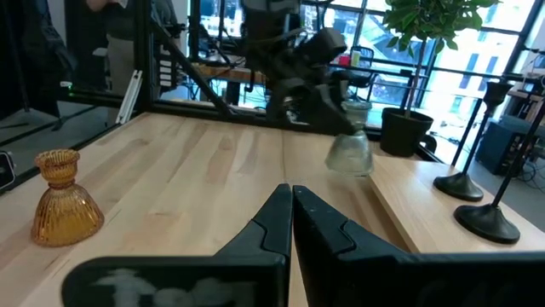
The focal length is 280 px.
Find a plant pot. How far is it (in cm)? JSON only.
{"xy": [404, 130], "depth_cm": 66.9}
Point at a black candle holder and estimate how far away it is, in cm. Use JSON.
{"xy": [456, 186], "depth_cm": 44.1}
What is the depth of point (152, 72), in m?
0.73
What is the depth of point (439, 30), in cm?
57.4
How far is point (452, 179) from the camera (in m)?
0.46
